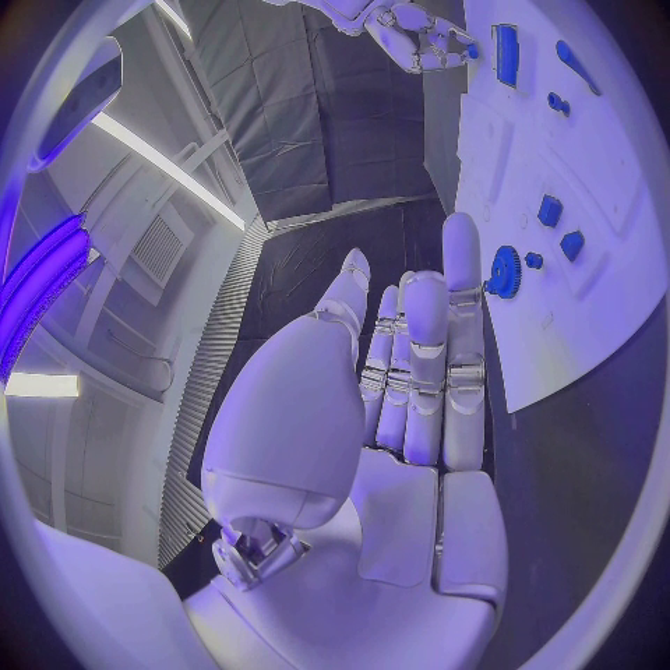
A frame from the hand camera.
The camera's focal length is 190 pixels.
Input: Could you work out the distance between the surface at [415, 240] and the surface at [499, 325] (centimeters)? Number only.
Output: 90.3
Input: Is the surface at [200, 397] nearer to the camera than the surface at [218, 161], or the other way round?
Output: surface at [200, 397]
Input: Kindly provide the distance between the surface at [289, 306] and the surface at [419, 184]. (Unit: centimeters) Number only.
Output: 106.6
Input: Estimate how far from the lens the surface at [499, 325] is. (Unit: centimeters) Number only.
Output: 23.0
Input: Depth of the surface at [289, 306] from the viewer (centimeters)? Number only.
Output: 112.2
